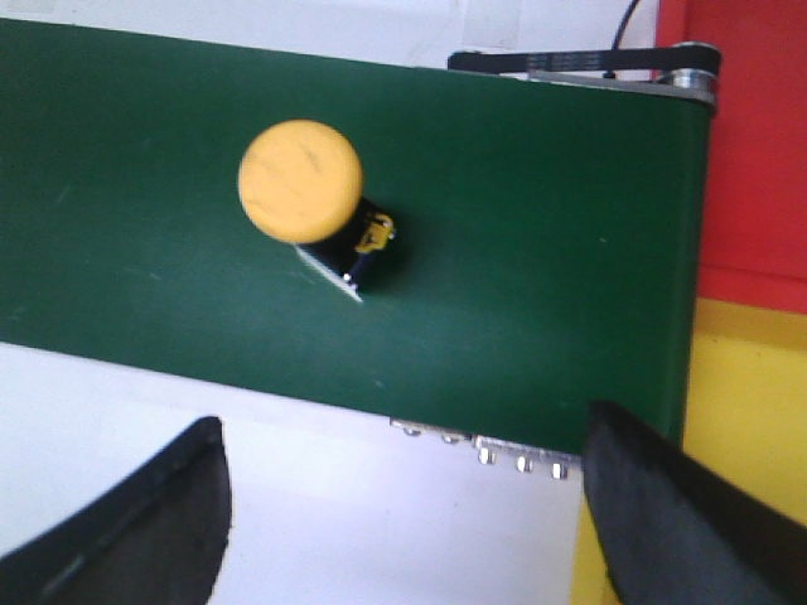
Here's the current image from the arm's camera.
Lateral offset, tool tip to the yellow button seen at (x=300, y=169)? Left: 3.1 cm
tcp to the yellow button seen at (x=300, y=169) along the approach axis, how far About 7.4 cm
